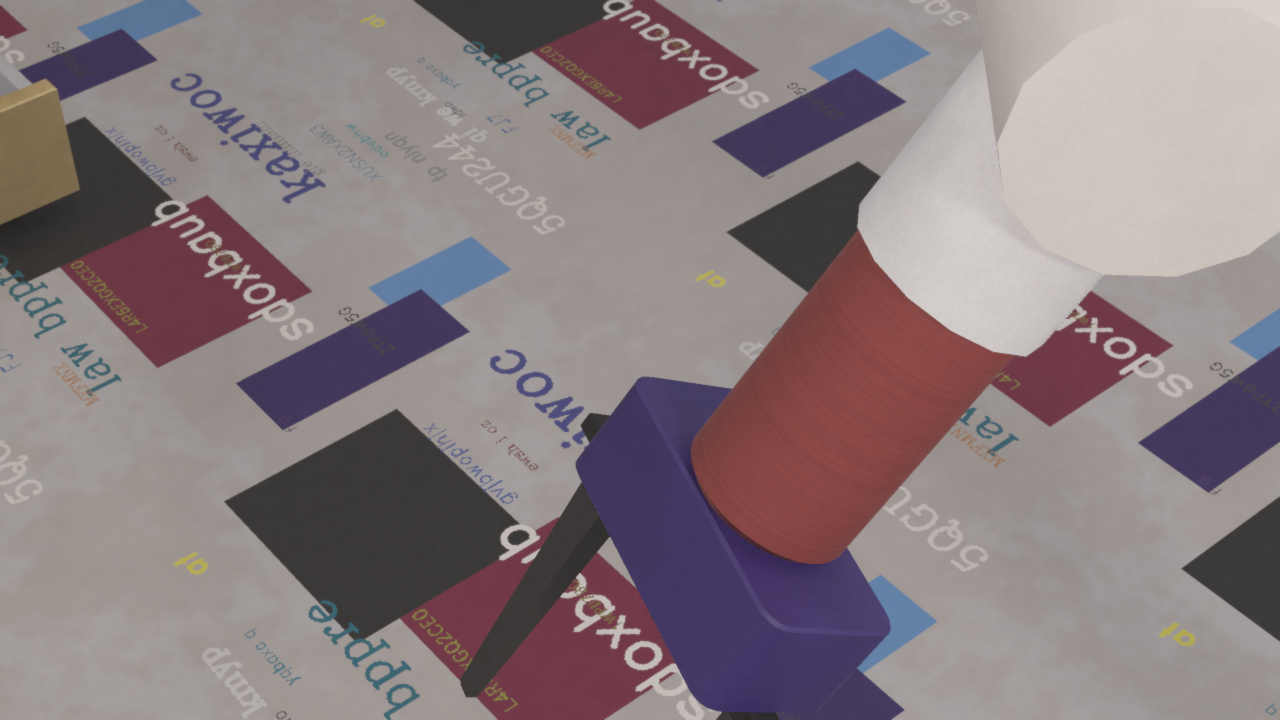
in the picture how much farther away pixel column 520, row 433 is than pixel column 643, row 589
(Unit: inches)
20.1

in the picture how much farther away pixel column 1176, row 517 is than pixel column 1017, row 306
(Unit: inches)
20.9

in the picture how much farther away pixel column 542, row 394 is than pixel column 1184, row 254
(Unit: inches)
24.0

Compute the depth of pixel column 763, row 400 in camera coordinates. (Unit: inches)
19.9

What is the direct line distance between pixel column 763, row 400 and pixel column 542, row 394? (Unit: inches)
22.2

